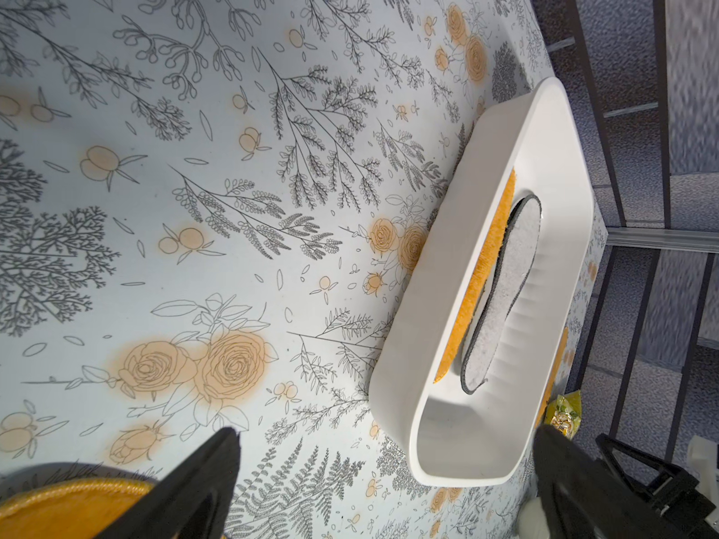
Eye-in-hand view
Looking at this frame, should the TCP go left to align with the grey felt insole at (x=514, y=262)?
No.
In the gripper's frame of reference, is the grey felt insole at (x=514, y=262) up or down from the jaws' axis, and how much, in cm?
8.0 down
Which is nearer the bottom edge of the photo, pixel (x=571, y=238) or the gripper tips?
The gripper tips.
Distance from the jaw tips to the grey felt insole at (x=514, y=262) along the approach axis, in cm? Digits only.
28.2
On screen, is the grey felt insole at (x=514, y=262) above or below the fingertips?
Above.
